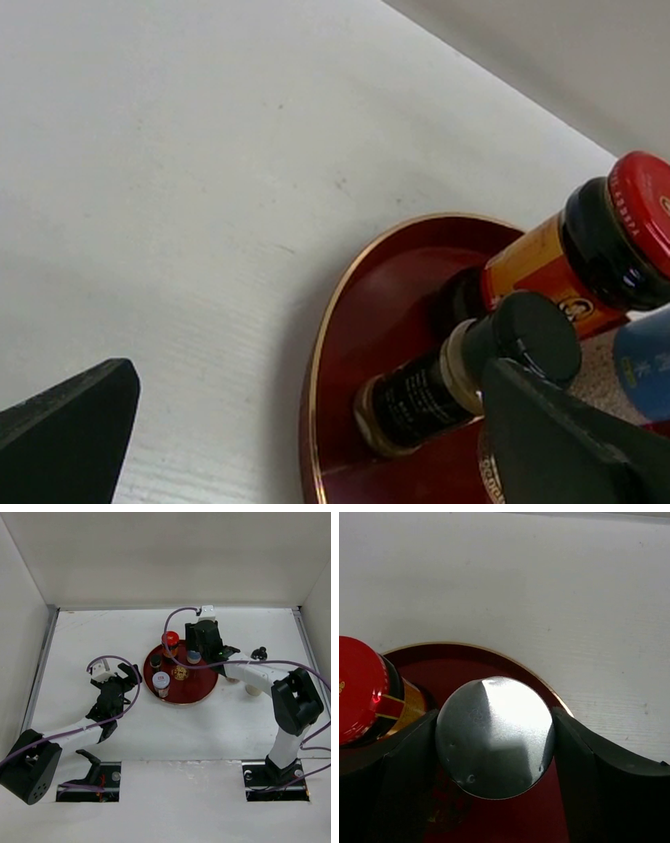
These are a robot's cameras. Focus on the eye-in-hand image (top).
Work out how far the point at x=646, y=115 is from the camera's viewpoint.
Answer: Maybe 60.2 cm.
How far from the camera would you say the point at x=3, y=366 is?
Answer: Roughly 22.8 cm.
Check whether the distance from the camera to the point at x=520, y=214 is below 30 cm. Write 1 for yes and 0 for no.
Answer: 0
